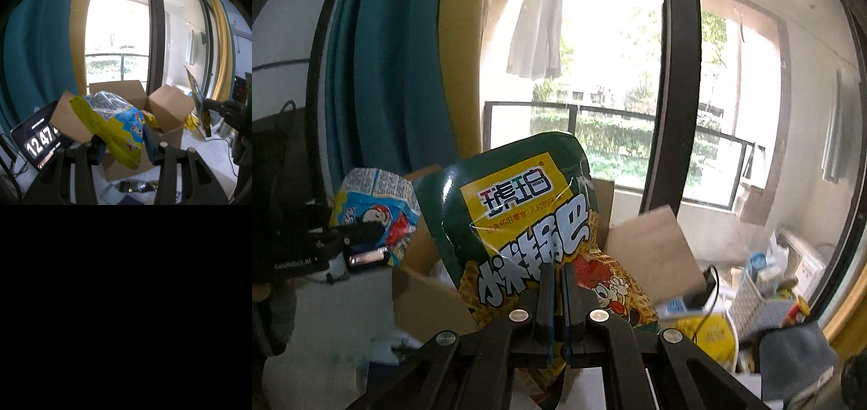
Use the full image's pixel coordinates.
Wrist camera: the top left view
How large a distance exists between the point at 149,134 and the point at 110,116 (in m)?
0.043

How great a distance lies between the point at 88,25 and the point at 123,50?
2.903 ft

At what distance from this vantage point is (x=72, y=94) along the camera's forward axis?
1.010 ft

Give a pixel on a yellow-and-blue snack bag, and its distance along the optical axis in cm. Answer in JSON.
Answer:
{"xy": [113, 124], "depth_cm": 8.5}

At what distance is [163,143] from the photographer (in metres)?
0.075

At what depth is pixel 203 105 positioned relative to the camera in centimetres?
16.0

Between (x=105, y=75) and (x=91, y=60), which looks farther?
(x=105, y=75)

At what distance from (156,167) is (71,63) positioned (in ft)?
1.446

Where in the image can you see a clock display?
(37, 138)

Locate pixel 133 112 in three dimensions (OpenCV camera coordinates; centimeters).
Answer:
(0.9, 1.2, 11.0)

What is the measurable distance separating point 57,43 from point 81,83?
0.183 meters

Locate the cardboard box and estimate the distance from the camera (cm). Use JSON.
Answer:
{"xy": [167, 104], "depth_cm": 36.6}

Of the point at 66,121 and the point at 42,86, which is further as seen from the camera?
the point at 42,86

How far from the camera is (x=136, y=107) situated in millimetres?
460

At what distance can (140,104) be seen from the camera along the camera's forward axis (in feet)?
1.525

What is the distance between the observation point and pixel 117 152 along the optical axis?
79mm

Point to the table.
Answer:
(204, 151)

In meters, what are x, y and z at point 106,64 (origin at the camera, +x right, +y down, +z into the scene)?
(-0.354, -0.715, 1.743)

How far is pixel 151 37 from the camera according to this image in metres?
0.431

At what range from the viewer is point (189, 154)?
0.057 metres

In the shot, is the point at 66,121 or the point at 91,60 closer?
the point at 66,121
